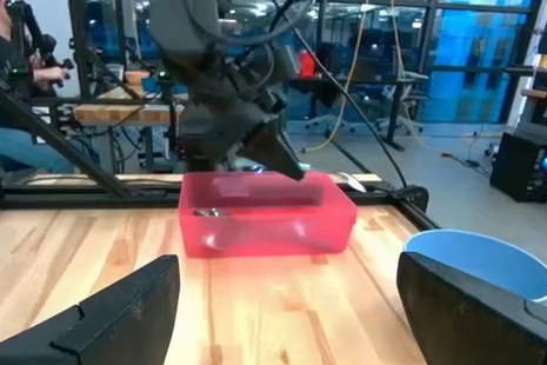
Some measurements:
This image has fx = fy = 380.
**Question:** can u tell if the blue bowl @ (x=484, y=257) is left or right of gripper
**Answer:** Right

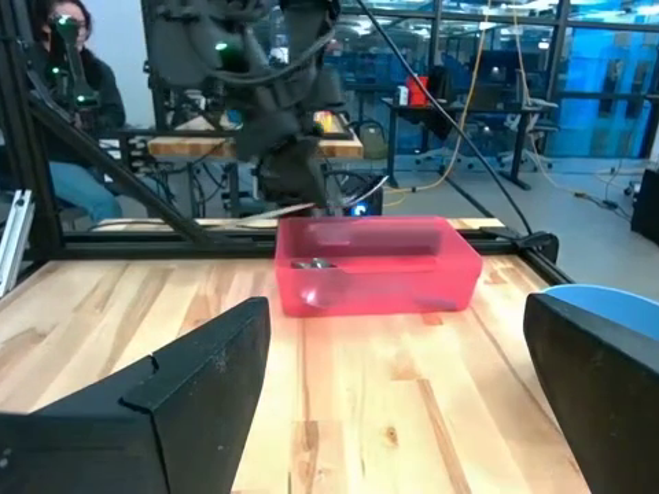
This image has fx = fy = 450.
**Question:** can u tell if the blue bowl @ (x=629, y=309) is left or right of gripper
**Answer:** Right

